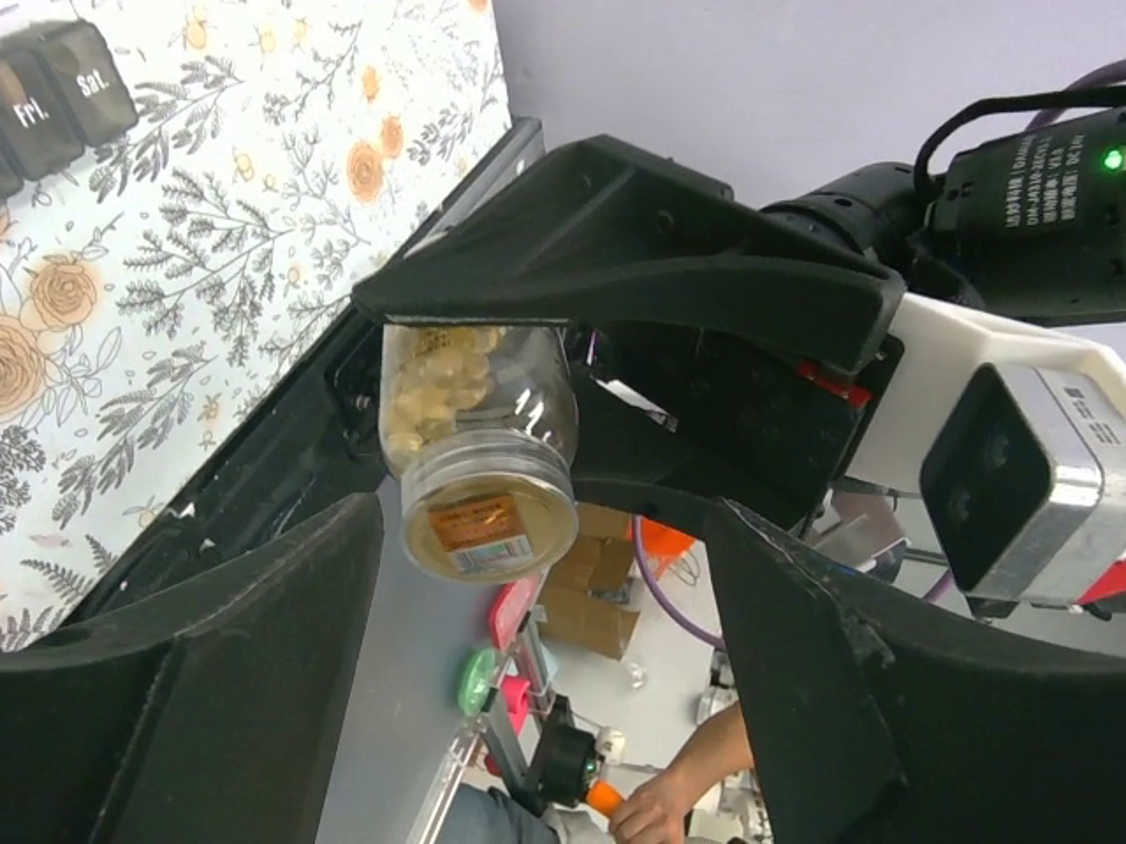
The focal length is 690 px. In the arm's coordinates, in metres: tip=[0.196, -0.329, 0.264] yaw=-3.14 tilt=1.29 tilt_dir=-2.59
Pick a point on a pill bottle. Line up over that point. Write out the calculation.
Pill bottle: pixel (479, 414)
Going straight down, the gripper lands at: (542, 511)
Gap right in the picture ~ 0.007 m (measured in the arm's xy plane; from this camera angle, the point appears left of the landing spot)
Gap up in the picture ~ 0.018 m
Picture right, in the arm's axes = (cos(yaw), sin(yaw)) = (cos(-3.14), sin(-3.14)) = (-1.000, -0.002)
Picture up, in the arm's axes = (-sin(yaw), cos(yaw)) = (0.002, -1.000)
Move = gap right * picture right + gap up * picture up = 0.007 * (-1.000, -0.002) + 0.018 * (0.002, -1.000) = (-0.007, -0.018) m
Target = tip + move = (0.196, -0.329) + (-0.007, -0.018) = (0.189, -0.347) m
Distance to move = sqrt((-0.007)**2 + (-0.018)**2) = 0.019 m
Already lined up (within 0.02 m)? 0.019 < 0.02, so yes
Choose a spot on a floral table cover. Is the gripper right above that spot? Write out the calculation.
Floral table cover: pixel (173, 268)
Going straight down, the gripper lands at: (542, 511)
Gap right in the picture ~ 0.135 m (measured in the arm's xy plane; from this camera angle, the point appears left of the landing spot)
Gap up in the picture ~ 0.027 m
Picture right, in the arm's axes = (cos(yaw), sin(yaw)) = (cos(-3.14), sin(-3.14)) = (-1.000, -0.002)
Picture up, in the arm's axes = (-sin(yaw), cos(yaw)) = (0.002, -1.000)
Move = gap right * picture right + gap up * picture up = 0.135 * (-1.000, -0.002) + 0.027 * (0.002, -1.000) = (-0.135, -0.027) m
Target = tip + move = (0.196, -0.329) + (-0.135, -0.027) = (0.061, -0.356) m
Distance to move = sqrt((-0.135)**2 + (-0.027)**2) = 0.138 m
Lined up (within 0.02 m)? 0.138 >= 0.02, so no
